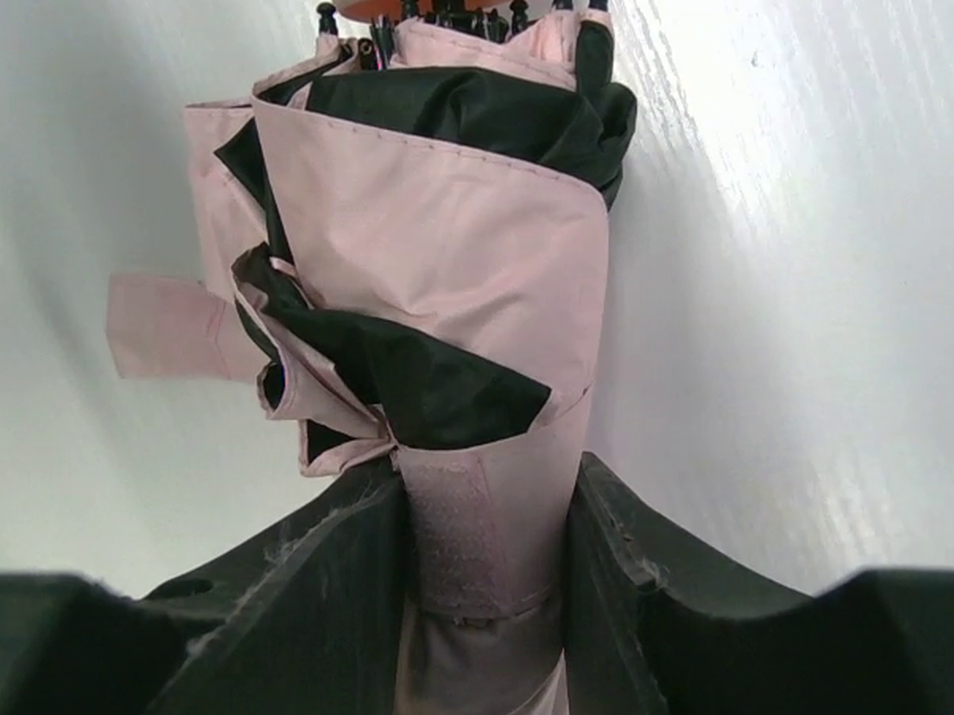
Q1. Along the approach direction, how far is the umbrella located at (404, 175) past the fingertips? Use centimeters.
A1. 1.5 cm

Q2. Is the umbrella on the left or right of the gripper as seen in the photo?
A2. left

